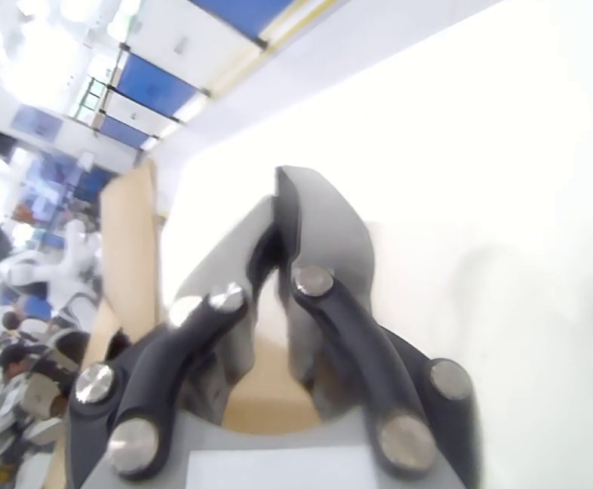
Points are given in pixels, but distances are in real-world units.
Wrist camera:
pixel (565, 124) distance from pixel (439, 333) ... 15.0 centimetres
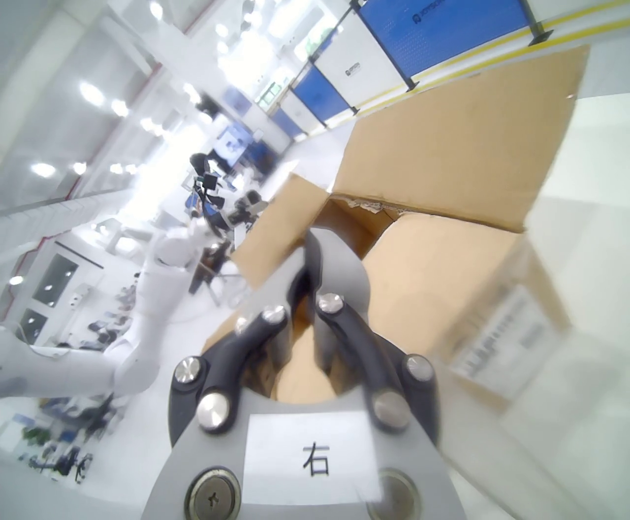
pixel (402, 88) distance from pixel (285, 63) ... 326.3 centimetres
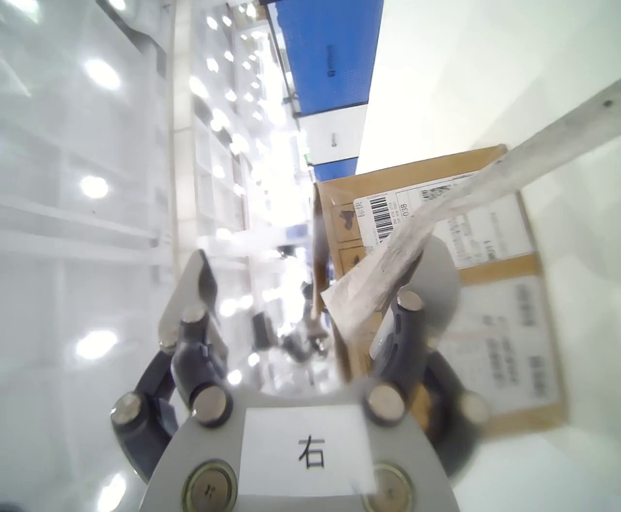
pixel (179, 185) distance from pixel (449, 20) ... 651.0 centimetres
